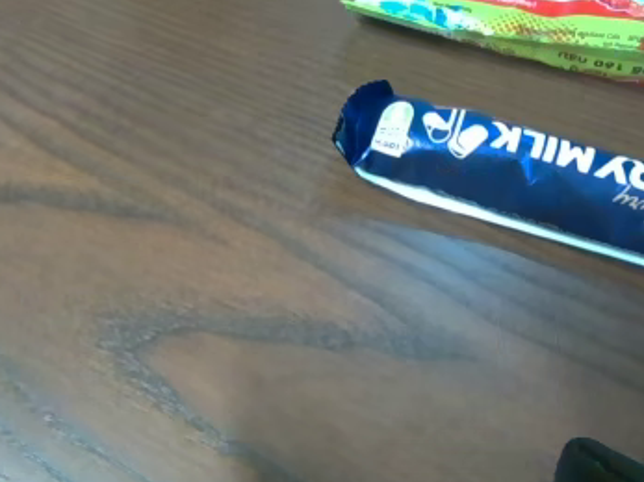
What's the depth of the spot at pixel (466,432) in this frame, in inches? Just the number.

7.1

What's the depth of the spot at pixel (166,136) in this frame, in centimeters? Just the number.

23.0

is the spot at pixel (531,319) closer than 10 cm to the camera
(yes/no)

No

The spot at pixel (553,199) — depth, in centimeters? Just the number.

19.7

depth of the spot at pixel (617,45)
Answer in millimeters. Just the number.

231

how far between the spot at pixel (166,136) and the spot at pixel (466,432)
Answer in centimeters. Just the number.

15.0

